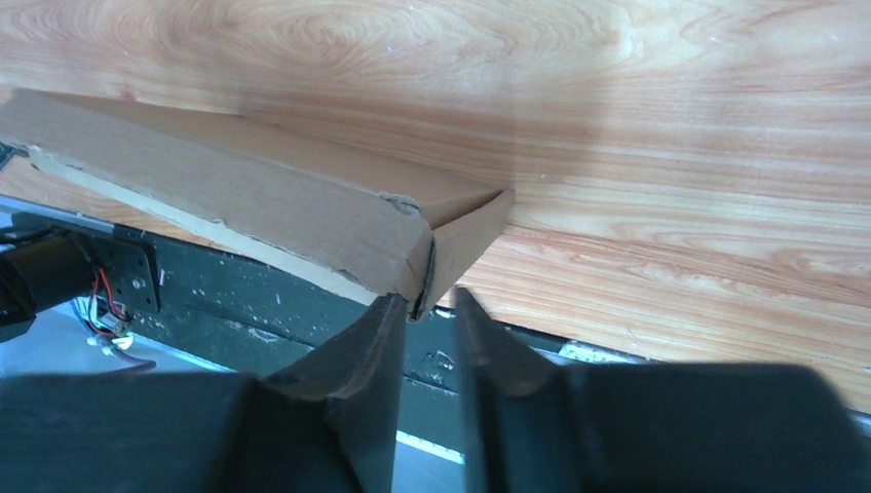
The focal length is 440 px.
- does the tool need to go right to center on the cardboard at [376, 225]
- no
